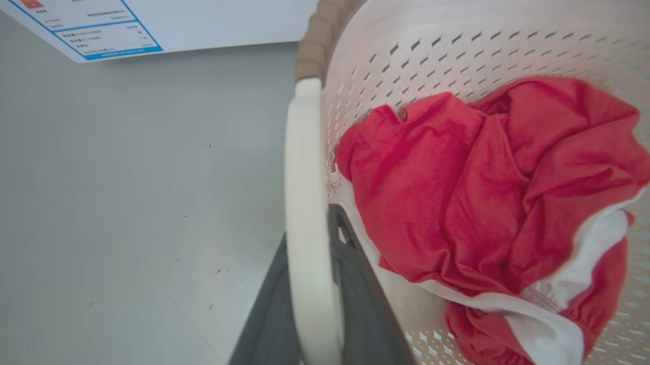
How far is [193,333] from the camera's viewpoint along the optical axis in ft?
0.649

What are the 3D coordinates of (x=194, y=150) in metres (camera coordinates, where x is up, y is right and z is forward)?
(0.021, -0.110, 0.210)

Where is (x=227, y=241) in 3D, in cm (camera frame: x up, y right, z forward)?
(-5.7, -8.0, 20.5)

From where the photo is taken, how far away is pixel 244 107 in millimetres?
214

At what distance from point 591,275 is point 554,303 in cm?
2.6

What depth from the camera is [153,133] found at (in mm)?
209

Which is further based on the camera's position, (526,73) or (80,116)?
(80,116)

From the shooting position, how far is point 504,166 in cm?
16.7

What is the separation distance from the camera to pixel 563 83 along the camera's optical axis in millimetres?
164

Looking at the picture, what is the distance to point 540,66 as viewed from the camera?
164 mm

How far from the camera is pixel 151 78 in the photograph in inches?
8.37

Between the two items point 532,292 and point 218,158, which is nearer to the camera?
point 532,292

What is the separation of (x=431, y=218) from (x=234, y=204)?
158mm

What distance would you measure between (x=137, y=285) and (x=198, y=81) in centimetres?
18.1

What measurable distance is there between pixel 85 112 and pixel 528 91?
0.358 m

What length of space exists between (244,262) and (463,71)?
22.1 centimetres

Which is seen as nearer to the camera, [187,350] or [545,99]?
[545,99]

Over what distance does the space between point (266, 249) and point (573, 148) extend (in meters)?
0.225

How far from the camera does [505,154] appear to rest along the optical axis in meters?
0.167

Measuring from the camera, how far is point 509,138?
17.1cm

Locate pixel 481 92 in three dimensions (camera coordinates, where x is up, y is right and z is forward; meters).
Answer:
(0.063, 0.122, 0.186)
